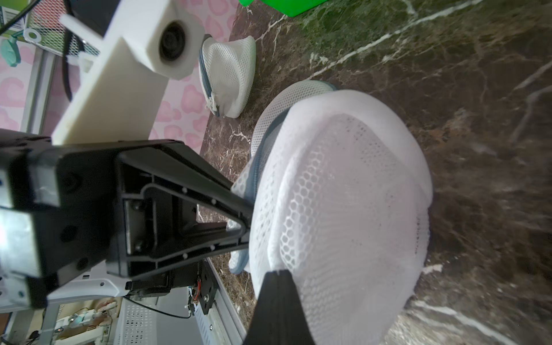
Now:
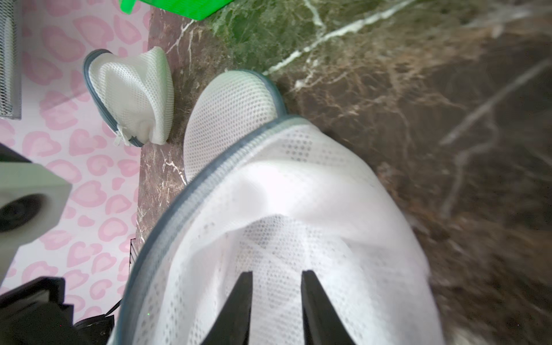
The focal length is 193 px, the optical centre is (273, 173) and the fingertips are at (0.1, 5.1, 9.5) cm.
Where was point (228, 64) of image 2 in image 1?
[315, 49]
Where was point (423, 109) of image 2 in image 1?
[502, 66]
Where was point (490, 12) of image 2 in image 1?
out of view
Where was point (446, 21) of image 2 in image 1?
[529, 3]
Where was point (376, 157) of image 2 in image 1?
[454, 105]
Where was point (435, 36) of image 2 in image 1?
[518, 13]
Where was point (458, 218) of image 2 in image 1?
[524, 140]
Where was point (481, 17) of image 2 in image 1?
out of view
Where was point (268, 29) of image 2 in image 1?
[361, 20]
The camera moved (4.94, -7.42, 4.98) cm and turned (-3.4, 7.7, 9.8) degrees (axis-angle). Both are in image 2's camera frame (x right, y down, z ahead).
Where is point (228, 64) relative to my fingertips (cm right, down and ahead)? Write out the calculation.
Same point in image 1: (315, 49)
Lens distortion: small
With the camera's turn undone = (315, 49) rotated by (3.4, -7.7, -9.8) degrees = (267, 31)
Shift in x = 267 − 228 = 39 px
Pixels from centre = 267 − 273 = -6 px
Depth = (focal length × move right − pixels from centre × move ahead) ÷ shift = (193 × 4.94 − (-6) × 4.98) ÷ 39 = (953.42 − (-29.88)) ÷ 39 = 983.3 ÷ 39 = 25.2 cm
Right of the camera ≈ -5.9 cm
Down from the camera ≈ -13.2 cm
From the fingertips = (right, down, depth) − fingertips = (-5.9, -13.2, 25.2) − (0.1, 5.1, 9.5) = (-6.0, -18.3, 15.7) cm
Between the fingers? no
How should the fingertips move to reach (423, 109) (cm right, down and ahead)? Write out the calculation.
Same point in image 1: (502, 66)
Lens distortion: small
With the camera's turn undone = (502, 66) rotated by (3.4, -7.7, -9.8) degrees = (436, 33)
Shift in y = 33 − 109 = -76 px
Pixels from centre = 33 − 173 = -140 px
Depth = (focal length × move down − pixels from centre × move ahead) ÷ shift = (193 × (-7.42) − (-140) × 4.98) ÷ (-76) = (-1432.06 − (-697.2)) ÷ (-76) = -734.86 ÷ (-76) = 9.7 cm
Right of the camera ≈ 7.5 cm
Down from the camera ≈ -3.0 cm
From the fingertips = (right, down, depth) − fingertips = (7.5, -3.0, 9.7) − (0.1, 5.1, 9.5) = (7.4, -8.1, 0.2) cm
Between the fingers? no
